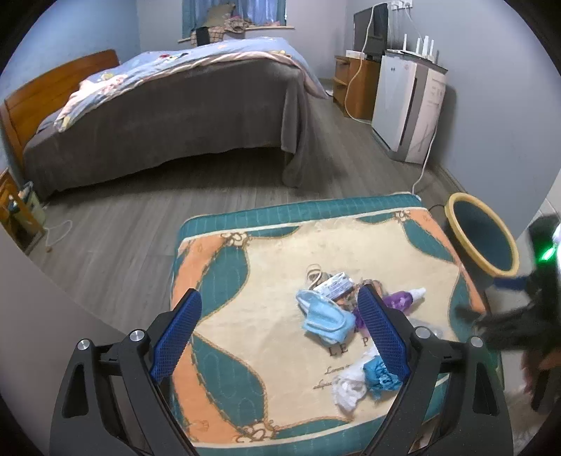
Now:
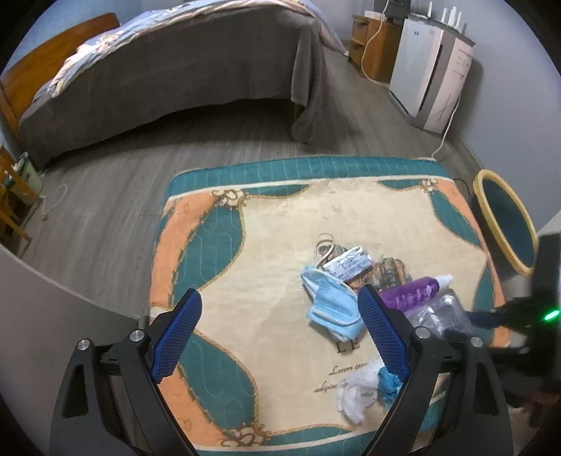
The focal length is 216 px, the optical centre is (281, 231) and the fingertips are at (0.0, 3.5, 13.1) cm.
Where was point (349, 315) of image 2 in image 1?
[336, 323]
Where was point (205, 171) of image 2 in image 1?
[213, 216]
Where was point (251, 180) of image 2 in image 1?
[252, 224]
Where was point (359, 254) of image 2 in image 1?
[342, 278]
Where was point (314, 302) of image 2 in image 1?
[307, 316]
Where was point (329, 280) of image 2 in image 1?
[318, 297]
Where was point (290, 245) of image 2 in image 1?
[285, 275]
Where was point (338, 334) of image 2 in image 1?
[328, 338]
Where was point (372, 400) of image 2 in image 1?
[362, 393]
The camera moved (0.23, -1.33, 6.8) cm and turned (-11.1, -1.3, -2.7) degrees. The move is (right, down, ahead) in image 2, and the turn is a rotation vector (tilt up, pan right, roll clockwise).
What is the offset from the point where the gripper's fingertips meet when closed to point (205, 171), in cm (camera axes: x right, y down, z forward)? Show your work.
In image 1: (213, 216)
Lens distortion: too large to triangulate
Estimated depth ≈ 31.2 cm
Right of the camera ≈ -11.7 cm
Down from the camera ≈ -9.4 cm
From the fingertips = (right, down, depth) - fingertips = (-11.7, -9.4, 31.2) - (0.0, 3.5, 13.1) = (-11.7, -12.9, 18.1) cm
Between the fingers? no
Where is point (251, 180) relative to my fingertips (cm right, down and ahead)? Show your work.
In image 1: (252, 224)
Lens distortion: small
Without the rotation = (252, 224) rotated by (11.1, 1.3, 2.7) degrees = (258, 180)
Disparity in x = 258 - 251 = 7 px, too small to triangulate
Estimated depth ≈ 30.0 cm
Right of the camera ≈ -4.2 cm
Down from the camera ≈ -7.3 cm
From the fingertips = (right, down, depth) - fingertips = (-4.2, -7.3, 30.0) - (0.0, 3.5, 13.1) = (-4.2, -10.8, 16.9) cm
Between the fingers? no
